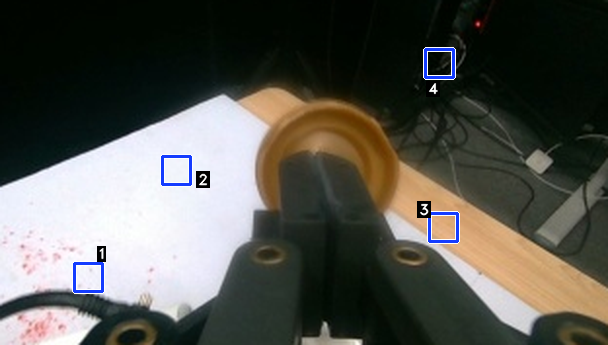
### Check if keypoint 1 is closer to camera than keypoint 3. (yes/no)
Yes

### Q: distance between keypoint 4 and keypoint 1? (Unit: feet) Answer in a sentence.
The distance of keypoint 4 from keypoint 1 is about 5.6 ft.

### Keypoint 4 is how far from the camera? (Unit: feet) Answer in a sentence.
Measured from the camera, keypoint 4 is 5.9 ft away.

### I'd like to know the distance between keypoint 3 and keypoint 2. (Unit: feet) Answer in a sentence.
The straight-line distance between keypoint 3 and keypoint 2 is 1.0 ft.

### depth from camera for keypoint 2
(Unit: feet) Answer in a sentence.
The distance between the lens and keypoint 2 is 1.6 ft.

